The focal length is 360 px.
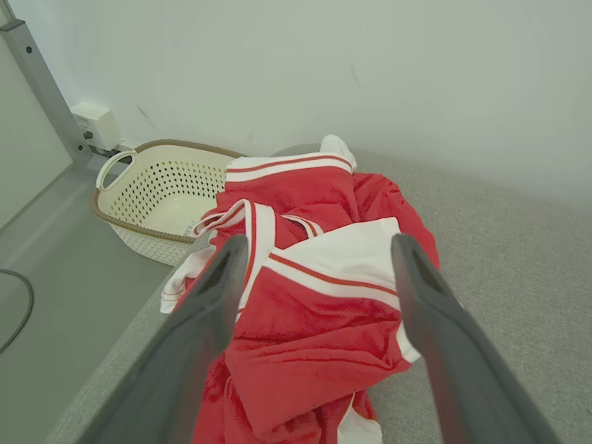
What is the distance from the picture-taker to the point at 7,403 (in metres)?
0.490

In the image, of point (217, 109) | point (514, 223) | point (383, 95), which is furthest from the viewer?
point (217, 109)

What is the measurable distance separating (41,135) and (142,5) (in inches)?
13.43

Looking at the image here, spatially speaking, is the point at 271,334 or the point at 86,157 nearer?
the point at 271,334

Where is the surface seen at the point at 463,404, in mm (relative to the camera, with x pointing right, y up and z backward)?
(29, -32, -62)

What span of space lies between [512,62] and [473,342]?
1.442 ft

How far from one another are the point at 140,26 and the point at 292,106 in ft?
0.891

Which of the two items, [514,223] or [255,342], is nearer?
[255,342]

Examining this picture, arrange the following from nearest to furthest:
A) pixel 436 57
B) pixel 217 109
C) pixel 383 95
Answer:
pixel 436 57, pixel 383 95, pixel 217 109

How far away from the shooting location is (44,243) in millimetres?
680

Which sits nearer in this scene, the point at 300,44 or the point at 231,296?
the point at 231,296

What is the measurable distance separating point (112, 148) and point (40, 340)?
15.45 inches

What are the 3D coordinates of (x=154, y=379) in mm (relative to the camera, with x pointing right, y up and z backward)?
(-25, -28, -65)

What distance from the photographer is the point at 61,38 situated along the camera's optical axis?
0.641m

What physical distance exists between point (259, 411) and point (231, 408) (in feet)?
0.085

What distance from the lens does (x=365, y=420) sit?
20.9cm

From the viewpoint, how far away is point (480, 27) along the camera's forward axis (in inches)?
15.09

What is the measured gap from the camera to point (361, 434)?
204 mm

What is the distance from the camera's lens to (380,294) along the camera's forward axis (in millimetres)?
223

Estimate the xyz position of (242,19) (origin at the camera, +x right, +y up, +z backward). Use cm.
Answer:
(-7.4, 27.8, -48.9)

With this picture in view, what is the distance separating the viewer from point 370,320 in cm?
23.1

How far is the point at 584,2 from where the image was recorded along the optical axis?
1.083 ft

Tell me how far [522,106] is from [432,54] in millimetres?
128
